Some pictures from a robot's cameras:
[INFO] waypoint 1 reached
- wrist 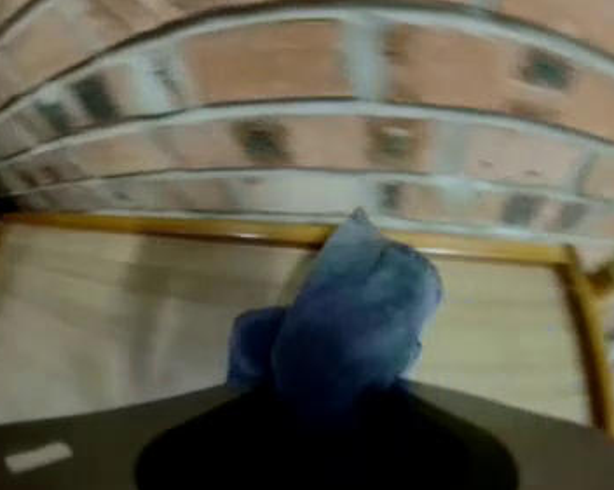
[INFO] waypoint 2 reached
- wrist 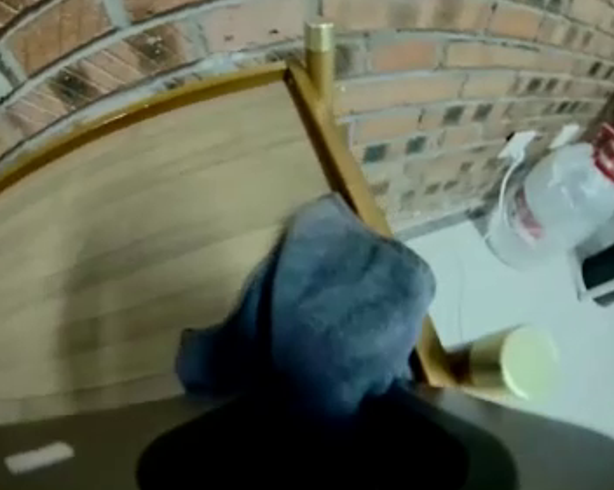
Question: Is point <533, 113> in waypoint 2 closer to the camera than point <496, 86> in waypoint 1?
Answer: Nope.

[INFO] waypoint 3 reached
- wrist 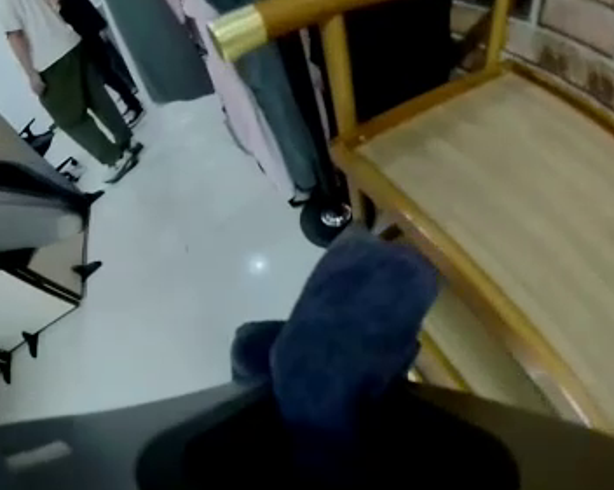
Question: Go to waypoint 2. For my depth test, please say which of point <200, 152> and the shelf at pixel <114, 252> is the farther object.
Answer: Point <200, 152>.

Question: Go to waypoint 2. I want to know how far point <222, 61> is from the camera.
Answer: Roughly 0.245 meters.

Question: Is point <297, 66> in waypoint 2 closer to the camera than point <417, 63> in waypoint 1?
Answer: Nope.

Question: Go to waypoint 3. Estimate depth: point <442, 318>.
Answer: Roughly 0.323 meters.

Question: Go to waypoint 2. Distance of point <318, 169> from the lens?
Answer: Roughly 0.150 meters.

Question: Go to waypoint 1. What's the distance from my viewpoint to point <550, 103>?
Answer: Roughly 0.122 meters.

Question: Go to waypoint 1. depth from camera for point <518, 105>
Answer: Roughly 0.132 meters.

